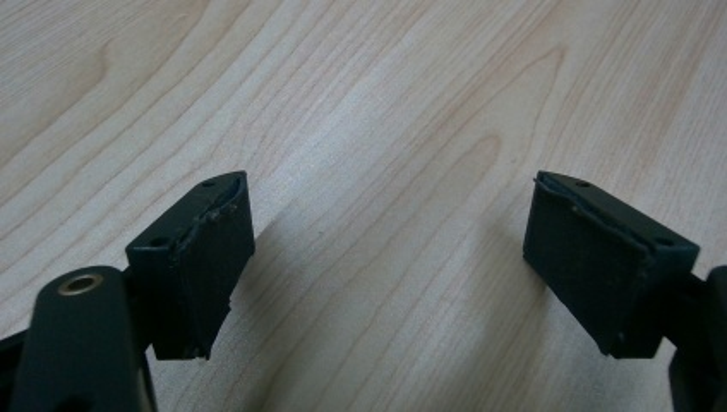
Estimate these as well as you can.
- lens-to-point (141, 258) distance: 6.0 cm
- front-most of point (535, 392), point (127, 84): point (535, 392)
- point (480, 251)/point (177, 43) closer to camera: point (480, 251)
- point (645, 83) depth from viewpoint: 12.8 cm
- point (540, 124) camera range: 12.1 cm
